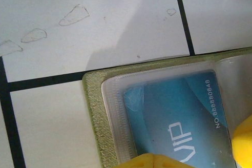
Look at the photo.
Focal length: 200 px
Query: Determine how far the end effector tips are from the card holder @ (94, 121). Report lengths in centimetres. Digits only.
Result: 3.4
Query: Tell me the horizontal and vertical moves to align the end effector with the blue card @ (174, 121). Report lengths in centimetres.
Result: right by 1.2 and up by 1.4
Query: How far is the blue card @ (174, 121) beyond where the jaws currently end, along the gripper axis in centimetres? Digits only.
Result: 1.6
